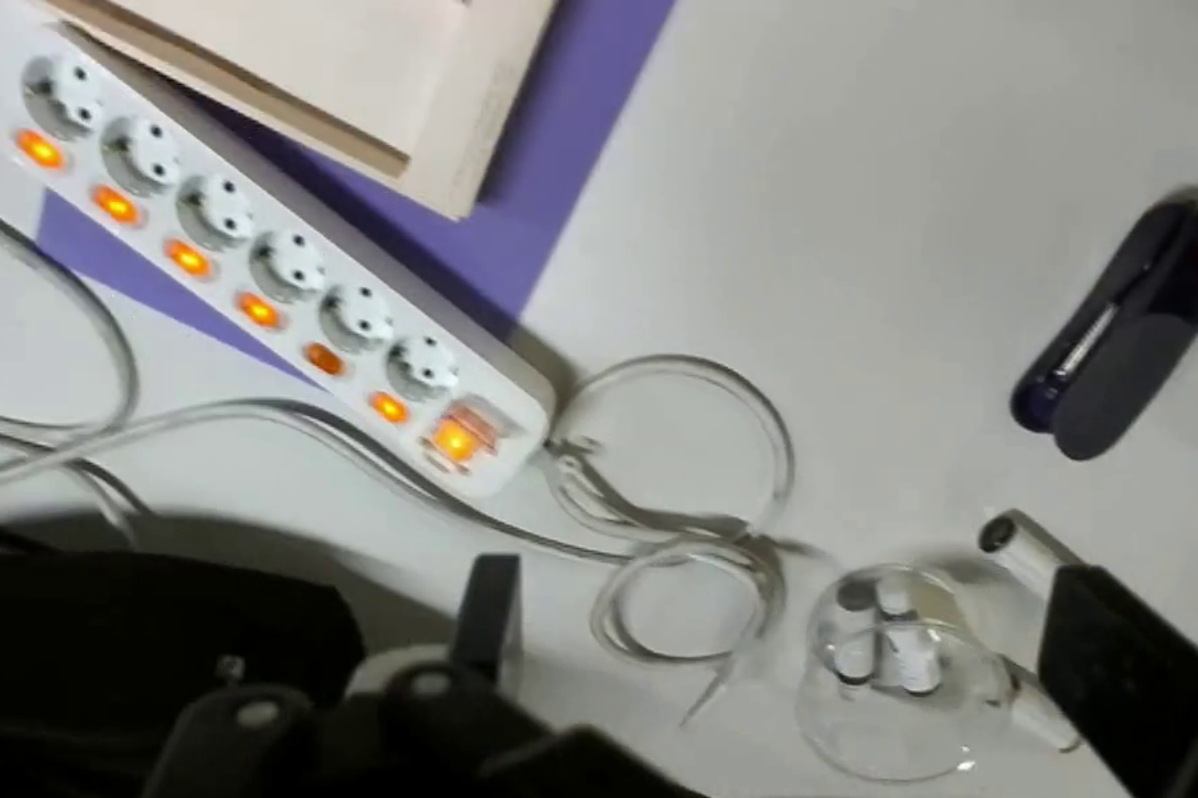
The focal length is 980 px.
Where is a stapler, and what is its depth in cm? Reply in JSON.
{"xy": [1134, 326], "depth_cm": 45.4}
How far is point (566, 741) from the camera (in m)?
0.097
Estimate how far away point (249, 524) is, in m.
0.622
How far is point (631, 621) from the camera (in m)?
0.629
